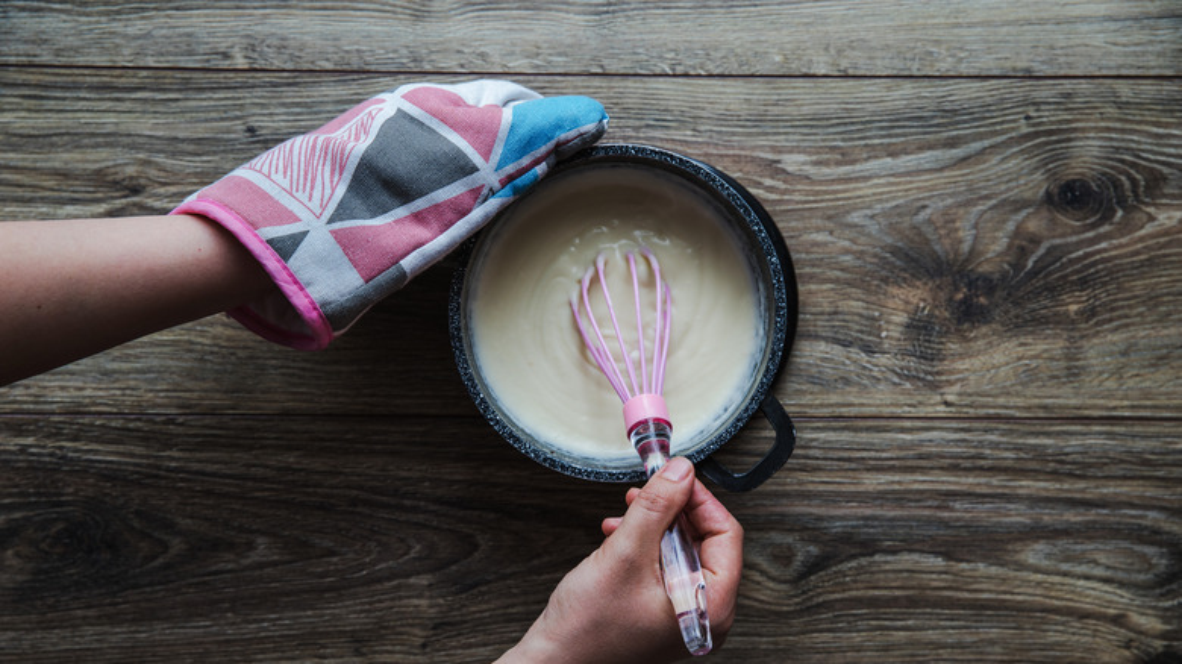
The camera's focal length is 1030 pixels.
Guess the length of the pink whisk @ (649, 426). 0.238 meters
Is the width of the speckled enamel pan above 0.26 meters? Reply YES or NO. NO
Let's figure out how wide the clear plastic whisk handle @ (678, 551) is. 0.019 meters
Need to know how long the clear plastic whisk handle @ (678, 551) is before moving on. 0.130 meters
